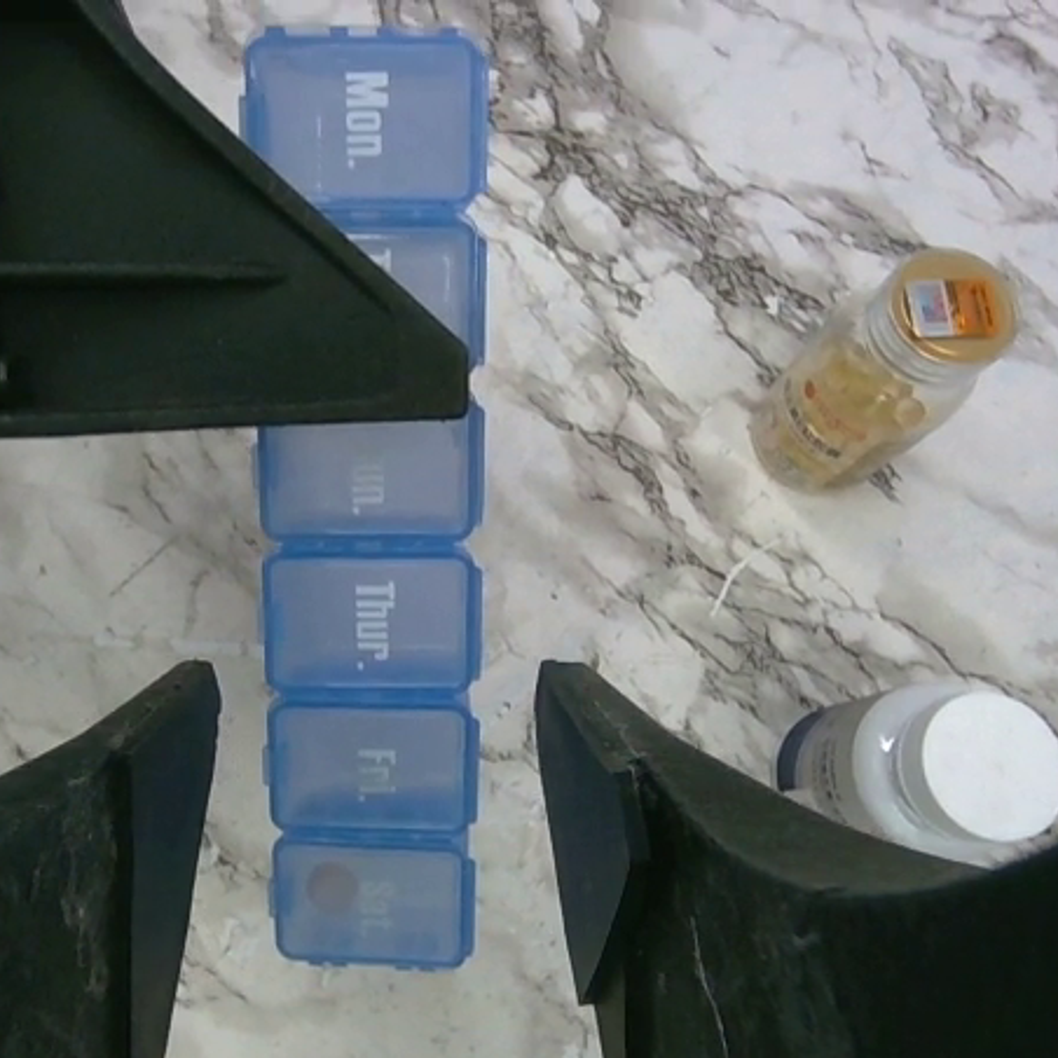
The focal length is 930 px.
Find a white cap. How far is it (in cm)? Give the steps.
Location: (984, 771)
Edges: (960, 833), (1013, 700)
Size in pixels = sqrt((1013 - 960)^2 + (833 - 700)^2) = 143 px
Real size ≈ 3.9 cm
Distance = focal length * real size / size in pixels = 930 * 3.9 / 143 = 25.4 cm
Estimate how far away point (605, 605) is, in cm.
33.5
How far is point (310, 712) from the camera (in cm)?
17.1
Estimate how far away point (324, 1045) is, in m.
0.29
